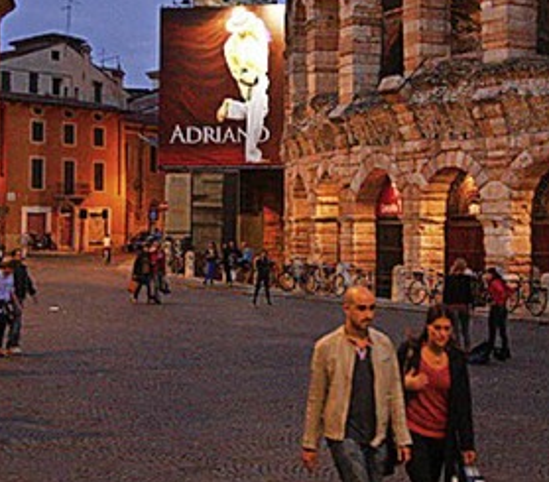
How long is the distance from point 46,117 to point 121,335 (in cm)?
5008

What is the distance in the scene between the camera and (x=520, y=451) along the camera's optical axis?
10843mm

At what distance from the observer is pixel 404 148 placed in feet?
106

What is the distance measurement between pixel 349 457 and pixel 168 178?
144 ft

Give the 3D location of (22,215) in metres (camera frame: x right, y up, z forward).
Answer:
(-14.61, 1.45, 68.14)

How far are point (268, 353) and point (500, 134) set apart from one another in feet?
40.6

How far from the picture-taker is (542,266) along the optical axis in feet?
94.9

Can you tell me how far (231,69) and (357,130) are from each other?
29.3 feet

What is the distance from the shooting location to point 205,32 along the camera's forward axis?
1646 inches

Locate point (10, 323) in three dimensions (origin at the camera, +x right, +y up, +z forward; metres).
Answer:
(-3.90, -1.23, 17.45)

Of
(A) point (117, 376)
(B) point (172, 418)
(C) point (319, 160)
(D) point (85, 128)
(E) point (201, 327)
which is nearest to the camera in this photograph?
(B) point (172, 418)

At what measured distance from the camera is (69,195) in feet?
231

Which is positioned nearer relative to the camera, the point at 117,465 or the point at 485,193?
the point at 117,465

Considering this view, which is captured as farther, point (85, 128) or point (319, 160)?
point (85, 128)

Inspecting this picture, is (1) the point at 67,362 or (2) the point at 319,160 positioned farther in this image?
(2) the point at 319,160

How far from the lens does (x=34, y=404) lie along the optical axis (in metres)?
12.8

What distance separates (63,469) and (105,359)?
7895 mm

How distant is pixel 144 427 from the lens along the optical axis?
11492mm

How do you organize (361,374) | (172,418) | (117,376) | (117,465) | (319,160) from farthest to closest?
(319,160) > (117,376) > (172,418) > (117,465) > (361,374)

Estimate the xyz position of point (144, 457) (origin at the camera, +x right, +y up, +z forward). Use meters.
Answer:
(-1.09, -1.81, 10.06)

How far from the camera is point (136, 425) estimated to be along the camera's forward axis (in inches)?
456

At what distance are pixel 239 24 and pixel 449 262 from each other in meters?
13.9

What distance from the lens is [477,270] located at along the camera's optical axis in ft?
102
